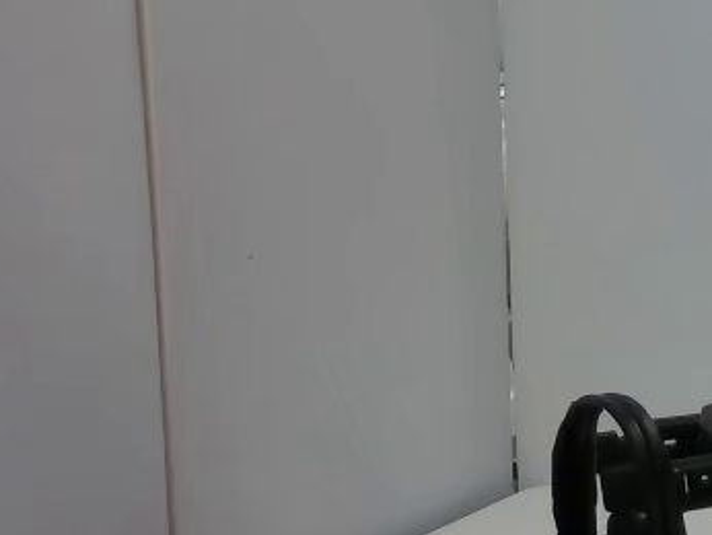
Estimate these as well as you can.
[INFO] pixel (x=145, y=317)/pixel (x=305, y=169) closer to camera: Pixel (x=145, y=317).
[INFO] straight-line distance pixel (x=464, y=313) to pixel (x=507, y=157): 14.4 cm.
[INFO] farther from viewpoint pixel (x=507, y=157) vs pixel (x=394, y=435): Pixel (x=507, y=157).
